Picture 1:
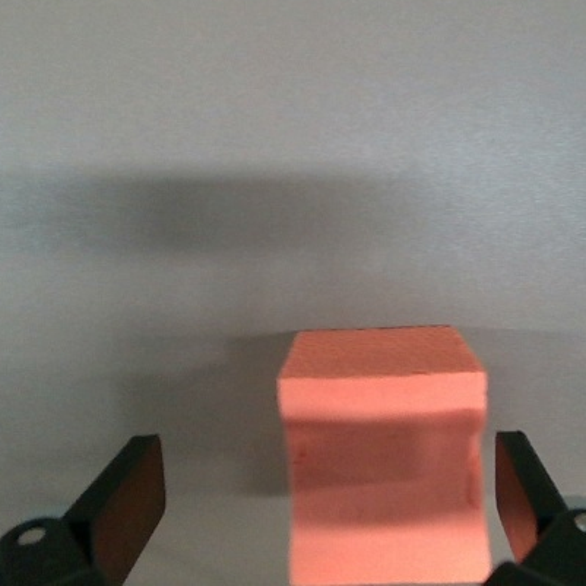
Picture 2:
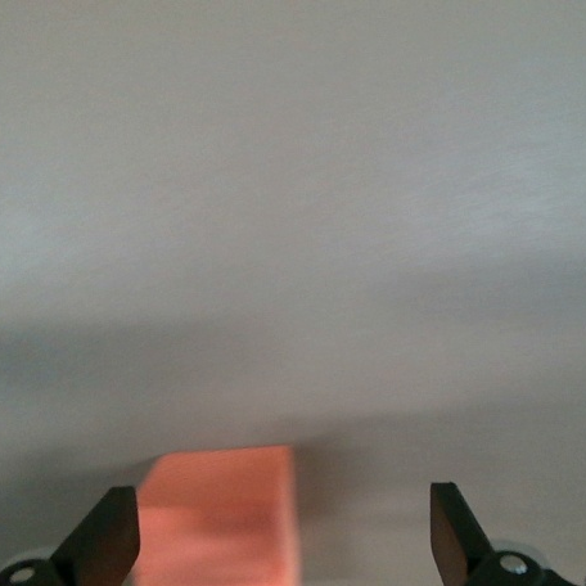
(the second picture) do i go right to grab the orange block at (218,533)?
No.

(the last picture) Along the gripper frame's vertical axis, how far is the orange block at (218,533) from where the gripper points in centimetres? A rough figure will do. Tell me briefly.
Shift 2 cm down to line up.

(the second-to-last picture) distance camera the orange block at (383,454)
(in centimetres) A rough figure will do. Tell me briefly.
Roughly 16 cm from the viewpoint.

